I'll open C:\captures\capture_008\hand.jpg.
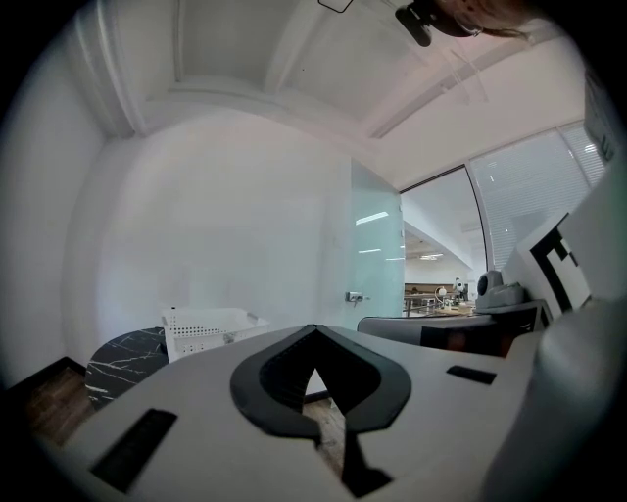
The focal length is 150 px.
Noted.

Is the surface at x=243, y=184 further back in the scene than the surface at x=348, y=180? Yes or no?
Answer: No.
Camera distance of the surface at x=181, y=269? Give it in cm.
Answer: 74.5 centimeters.
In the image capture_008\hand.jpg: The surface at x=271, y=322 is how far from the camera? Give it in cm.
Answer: 96.7 centimeters.
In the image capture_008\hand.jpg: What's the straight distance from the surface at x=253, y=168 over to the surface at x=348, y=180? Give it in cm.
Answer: 84.1 centimeters.
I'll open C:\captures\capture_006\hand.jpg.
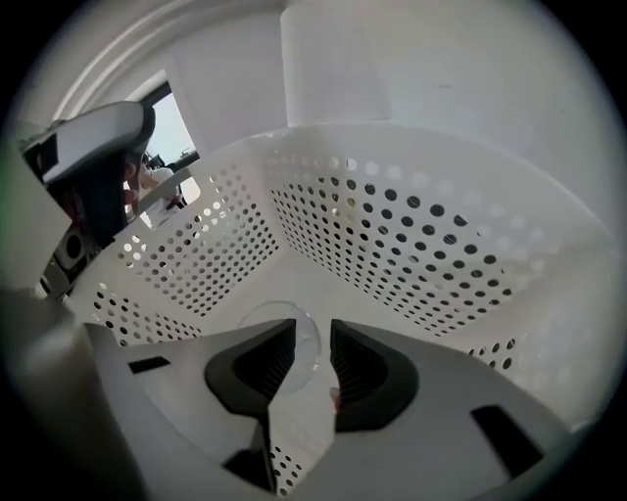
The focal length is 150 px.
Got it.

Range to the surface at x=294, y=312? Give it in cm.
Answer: 23.1 centimeters.
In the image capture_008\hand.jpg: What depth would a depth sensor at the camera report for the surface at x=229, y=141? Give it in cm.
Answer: 93.7 centimeters.
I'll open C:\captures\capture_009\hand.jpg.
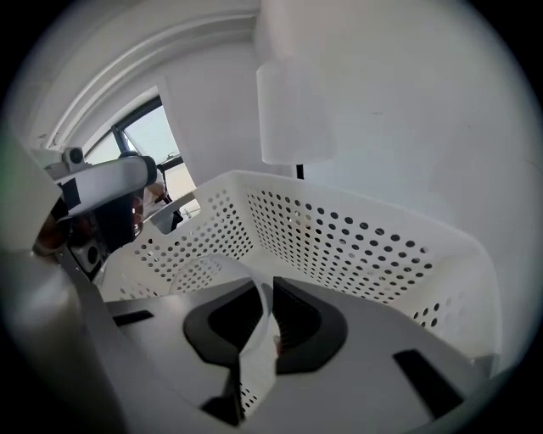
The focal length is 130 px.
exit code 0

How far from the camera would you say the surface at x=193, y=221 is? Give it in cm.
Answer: 20.5 centimeters.
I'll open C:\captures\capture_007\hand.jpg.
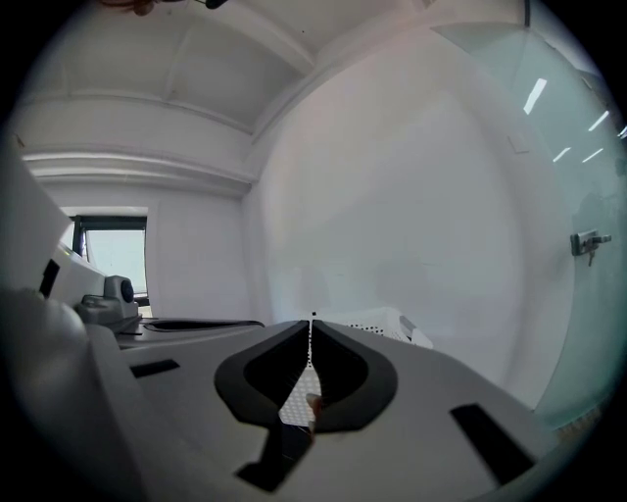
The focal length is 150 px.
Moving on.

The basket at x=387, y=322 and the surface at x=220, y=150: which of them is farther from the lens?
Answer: The surface at x=220, y=150.
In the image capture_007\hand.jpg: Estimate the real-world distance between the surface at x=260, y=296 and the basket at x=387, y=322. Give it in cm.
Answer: 136.5 centimeters.
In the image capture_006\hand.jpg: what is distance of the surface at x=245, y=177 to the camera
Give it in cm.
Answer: 18.6 centimeters.
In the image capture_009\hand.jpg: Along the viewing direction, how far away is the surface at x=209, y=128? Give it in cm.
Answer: 117.3 centimeters.
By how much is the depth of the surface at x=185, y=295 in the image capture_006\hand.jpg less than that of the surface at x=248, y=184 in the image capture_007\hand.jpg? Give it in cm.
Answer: 139.3 centimeters.
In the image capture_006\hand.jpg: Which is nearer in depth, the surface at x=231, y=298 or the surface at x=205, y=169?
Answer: The surface at x=205, y=169.
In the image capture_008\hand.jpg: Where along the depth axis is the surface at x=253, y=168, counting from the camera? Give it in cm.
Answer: 101.9 centimeters.
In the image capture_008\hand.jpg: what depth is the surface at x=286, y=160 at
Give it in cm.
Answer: 114.8 centimeters.
